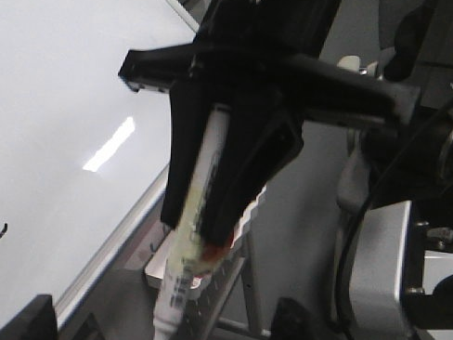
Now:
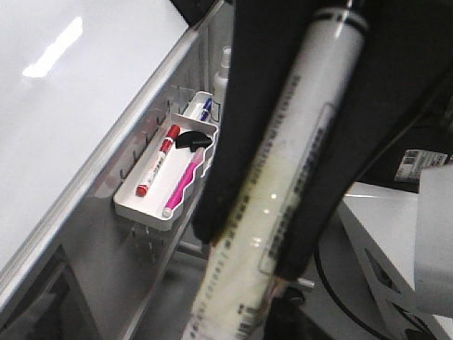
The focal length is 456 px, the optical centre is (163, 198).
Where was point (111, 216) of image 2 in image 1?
[143, 288]
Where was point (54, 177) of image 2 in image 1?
[82, 249]
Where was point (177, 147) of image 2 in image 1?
hidden
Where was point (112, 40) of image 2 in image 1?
[136, 130]
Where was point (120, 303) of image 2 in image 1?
out of view
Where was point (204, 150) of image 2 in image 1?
hidden
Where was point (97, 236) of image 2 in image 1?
[129, 306]
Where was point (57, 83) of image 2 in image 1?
[86, 168]
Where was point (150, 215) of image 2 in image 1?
hidden
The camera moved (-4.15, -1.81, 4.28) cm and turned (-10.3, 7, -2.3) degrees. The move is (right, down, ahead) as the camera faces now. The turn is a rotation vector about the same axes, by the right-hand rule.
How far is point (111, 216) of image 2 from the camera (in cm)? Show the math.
Match in image 1: (143, 288)
Lens distortion: small
Without the rotation = (143, 288) rotated by (10.3, -7, 2.3) degrees = (85, 203)
Disparity in x = 85 - 111 = -26 px
Pixels from centre = 85 - 163 = -78 px
Depth = (focal length * move right - pixels from centre * move ahead) / disparity = (456 * (-4.15) - (-78) * 4.28) / (-26) = (-1892.4 - (-333.84)) / (-26) = -1558.56 / (-26) = 59.9 cm
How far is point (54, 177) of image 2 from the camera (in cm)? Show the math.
Match in image 1: (82, 249)
Lens distortion: small
Without the rotation = (82, 249) rotated by (10.3, -7, 2.3) degrees = (23, 162)
Disparity in x = 23 - 54 = -31 px
Pixels from centre = 23 - 163 = -140 px
Depth = (focal length * move right - pixels from centre * move ahead) / disparity = (456 * (-4.15) - (-140) * 4.28) / (-31) = (-1892.4 - (-599.2)) / (-31) = -1293.2 / (-31) = 41.7 cm
